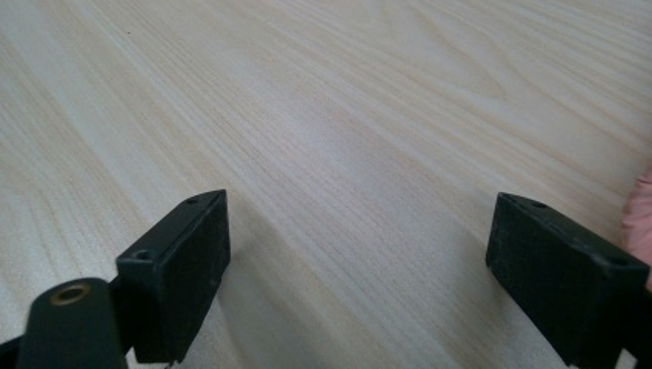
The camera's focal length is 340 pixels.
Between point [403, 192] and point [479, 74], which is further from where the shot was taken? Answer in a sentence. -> I think point [479, 74].
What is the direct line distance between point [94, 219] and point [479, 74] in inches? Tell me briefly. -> Approximately 6.1 inches.
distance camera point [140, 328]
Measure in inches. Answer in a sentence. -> It's about 2.4 inches away.
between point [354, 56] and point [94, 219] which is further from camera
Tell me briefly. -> Point [354, 56].
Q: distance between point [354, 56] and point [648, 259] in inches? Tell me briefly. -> 4.7 inches or so.
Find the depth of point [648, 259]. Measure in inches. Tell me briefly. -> Somewhere near 3.4 inches.
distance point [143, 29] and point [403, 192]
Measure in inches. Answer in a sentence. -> I get 5.6 inches.
